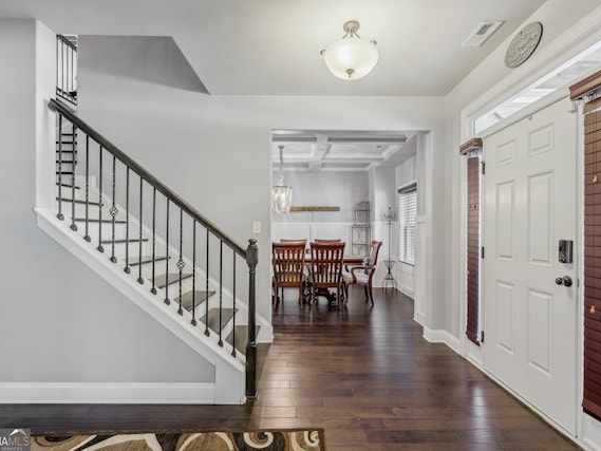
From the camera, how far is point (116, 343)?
2.28 meters

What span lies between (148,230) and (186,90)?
1549mm

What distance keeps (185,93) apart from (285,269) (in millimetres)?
2605

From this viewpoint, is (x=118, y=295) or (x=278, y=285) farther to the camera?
(x=278, y=285)

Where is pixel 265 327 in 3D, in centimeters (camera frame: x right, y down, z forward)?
(-37, 110, 348)

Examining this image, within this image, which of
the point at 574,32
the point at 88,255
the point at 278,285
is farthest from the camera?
the point at 278,285

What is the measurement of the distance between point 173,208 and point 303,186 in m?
4.25

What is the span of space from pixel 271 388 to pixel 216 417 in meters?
0.51

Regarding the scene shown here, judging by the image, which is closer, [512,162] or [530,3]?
[530,3]

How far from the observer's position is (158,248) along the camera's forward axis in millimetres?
3407

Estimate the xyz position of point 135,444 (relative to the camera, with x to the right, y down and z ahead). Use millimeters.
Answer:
(-910, 1208, 1792)

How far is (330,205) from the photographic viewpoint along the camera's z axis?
7.36m

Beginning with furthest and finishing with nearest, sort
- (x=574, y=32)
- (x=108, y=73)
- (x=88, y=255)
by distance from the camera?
(x=108, y=73) → (x=88, y=255) → (x=574, y=32)

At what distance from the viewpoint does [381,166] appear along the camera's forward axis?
685cm

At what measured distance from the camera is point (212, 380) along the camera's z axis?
2276 mm

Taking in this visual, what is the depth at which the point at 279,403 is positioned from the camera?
2246 mm

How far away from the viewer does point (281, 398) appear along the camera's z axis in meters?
2.31

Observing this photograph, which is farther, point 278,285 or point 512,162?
point 278,285

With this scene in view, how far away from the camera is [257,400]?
2290 mm

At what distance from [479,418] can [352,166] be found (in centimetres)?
564

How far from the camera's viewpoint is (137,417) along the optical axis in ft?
6.79

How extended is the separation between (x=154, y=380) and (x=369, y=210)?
225 inches

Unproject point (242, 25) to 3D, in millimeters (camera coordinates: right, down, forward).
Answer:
(-411, -1413, 2296)
